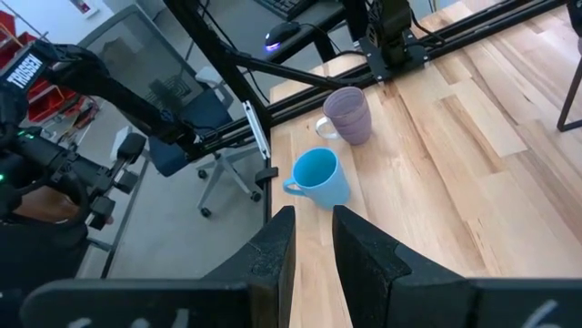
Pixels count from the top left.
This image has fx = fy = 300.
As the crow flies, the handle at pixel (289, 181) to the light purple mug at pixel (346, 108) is 0.193 metres.
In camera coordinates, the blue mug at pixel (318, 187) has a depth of 0.501 metres.
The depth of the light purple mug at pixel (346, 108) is 0.599 metres.
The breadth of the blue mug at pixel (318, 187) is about 0.110 metres.
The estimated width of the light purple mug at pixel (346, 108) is 0.097 metres.
